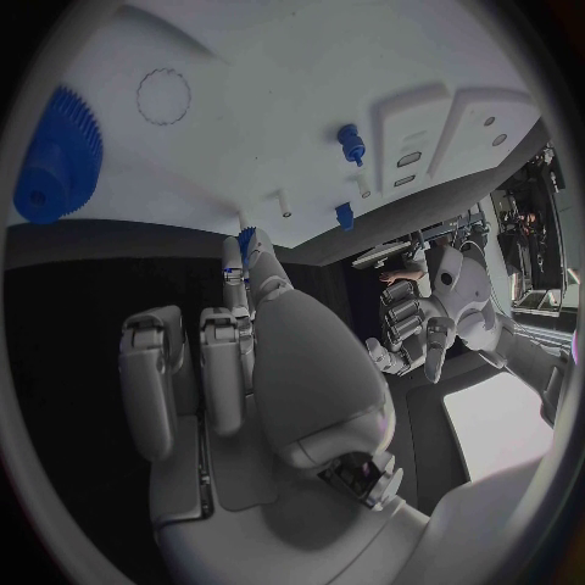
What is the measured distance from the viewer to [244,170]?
93 mm

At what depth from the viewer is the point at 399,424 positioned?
156.9 centimetres

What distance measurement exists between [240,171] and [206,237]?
0.097 metres

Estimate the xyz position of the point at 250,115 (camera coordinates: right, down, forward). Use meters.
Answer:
(-0.018, -0.068, 0.059)

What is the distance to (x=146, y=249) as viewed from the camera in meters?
0.133

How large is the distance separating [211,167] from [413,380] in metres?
3.349

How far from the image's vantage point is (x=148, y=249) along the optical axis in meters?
0.134

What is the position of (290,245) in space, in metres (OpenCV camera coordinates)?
(0.004, -0.067, 0.281)

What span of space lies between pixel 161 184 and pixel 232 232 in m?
0.096

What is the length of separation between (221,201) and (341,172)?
0.335ft

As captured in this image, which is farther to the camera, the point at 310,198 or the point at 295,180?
the point at 310,198

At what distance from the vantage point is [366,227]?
312mm

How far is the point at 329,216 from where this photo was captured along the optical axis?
0.208 m

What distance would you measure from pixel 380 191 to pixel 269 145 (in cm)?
14.4

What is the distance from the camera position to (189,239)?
0.157 meters

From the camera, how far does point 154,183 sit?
69 mm

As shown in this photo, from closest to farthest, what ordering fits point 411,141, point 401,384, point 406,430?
1. point 411,141
2. point 406,430
3. point 401,384

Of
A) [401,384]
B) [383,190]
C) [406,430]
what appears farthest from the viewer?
[401,384]

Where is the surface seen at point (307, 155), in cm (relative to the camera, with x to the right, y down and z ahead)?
(1.3, -7.6, 9.6)

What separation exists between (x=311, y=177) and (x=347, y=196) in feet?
0.219

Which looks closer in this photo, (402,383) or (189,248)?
(189,248)

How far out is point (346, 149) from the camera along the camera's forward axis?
0.267 feet

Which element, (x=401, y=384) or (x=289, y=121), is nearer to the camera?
(x=289, y=121)
